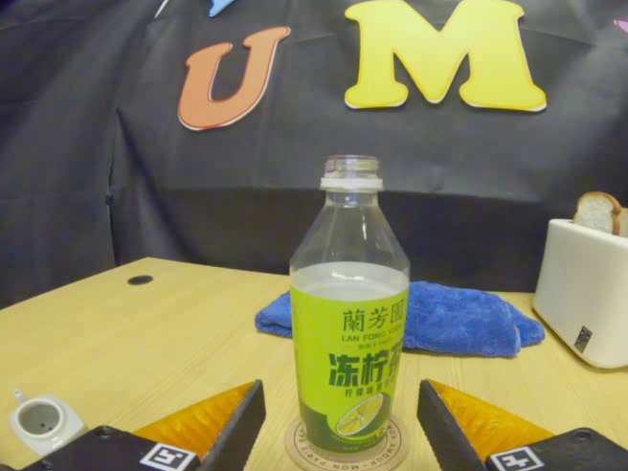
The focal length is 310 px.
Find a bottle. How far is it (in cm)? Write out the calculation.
Position in the image: (350, 262)
Opposite edges: (291, 306), (406, 306)
Span in the image = 406 - 291 = 115 px
True span ≈ 5.7 cm
Distance = focal length × true span / span in the image = 310 × 5.7 / 115 = 15.4 cm
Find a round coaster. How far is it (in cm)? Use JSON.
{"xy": [333, 466], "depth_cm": 16.4}
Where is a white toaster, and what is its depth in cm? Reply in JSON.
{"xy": [610, 275], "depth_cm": 23.7}
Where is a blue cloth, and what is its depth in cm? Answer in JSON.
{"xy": [461, 323], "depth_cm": 35.2}
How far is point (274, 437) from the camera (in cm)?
19.1
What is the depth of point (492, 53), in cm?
39.4
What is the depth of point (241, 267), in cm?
66.9
